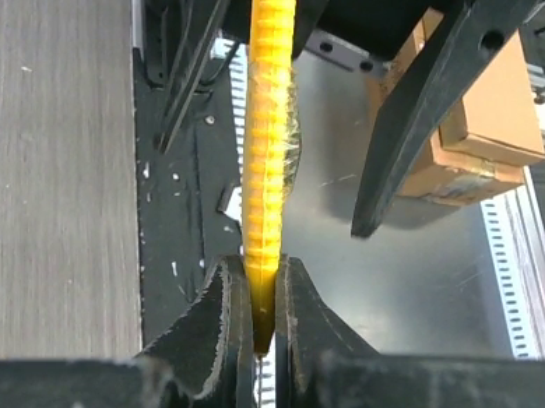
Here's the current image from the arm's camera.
Depth to pixel (182, 154), please.
[A] 143.3 cm [B] 53.7 cm [C] 32.8 cm [D] 87.7 cm
B
how far pixel (210, 122) from pixel (171, 289)
[A] 9.4 cm [B] 5.0 cm [C] 17.6 cm [D] 33.0 cm
C
How long would a straight line from pixel (182, 154) to pixel (7, 305) be?
[A] 20.7 cm [B] 30.2 cm
A
Distance of pixel (171, 289) from the lens?
[A] 29.4 cm [B] 81.6 cm [C] 17.7 cm [D] 49.0 cm
D
How far is pixel (210, 122) from where the picture was taken?
[A] 55.9 cm [B] 79.4 cm
A
